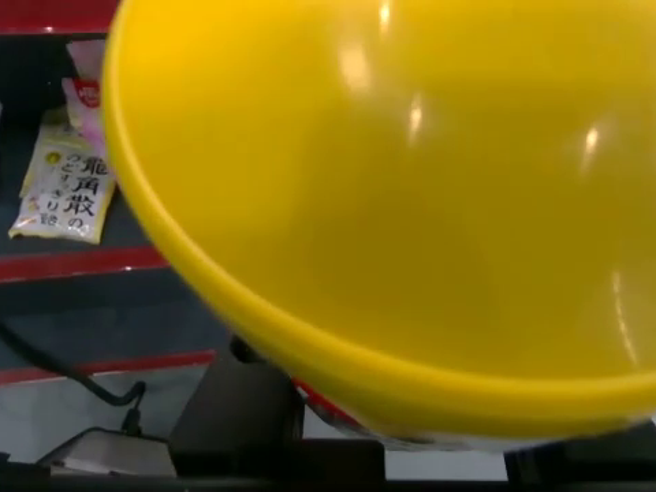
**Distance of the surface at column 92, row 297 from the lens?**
109.5 centimetres

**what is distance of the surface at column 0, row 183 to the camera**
75.7 centimetres

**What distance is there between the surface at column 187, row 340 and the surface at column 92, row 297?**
25.6 centimetres

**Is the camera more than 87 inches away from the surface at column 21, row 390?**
No

